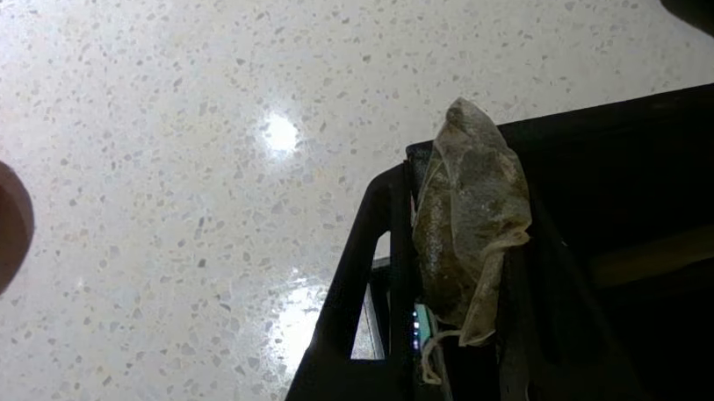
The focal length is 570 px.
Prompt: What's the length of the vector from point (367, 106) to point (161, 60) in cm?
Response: 10.5 cm.

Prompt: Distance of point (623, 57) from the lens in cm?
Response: 23.7 cm.

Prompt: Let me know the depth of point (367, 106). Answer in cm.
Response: 24.6 cm.

